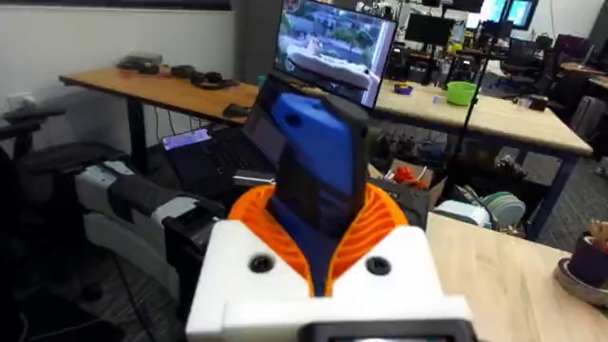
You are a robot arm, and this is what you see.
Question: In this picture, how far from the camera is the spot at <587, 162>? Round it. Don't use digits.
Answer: thirteen feet

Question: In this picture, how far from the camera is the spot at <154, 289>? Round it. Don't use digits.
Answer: six feet

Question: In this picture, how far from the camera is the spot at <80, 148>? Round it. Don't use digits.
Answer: five feet

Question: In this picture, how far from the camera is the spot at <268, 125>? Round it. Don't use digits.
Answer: three feet

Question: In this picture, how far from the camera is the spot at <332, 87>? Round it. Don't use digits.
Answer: five feet

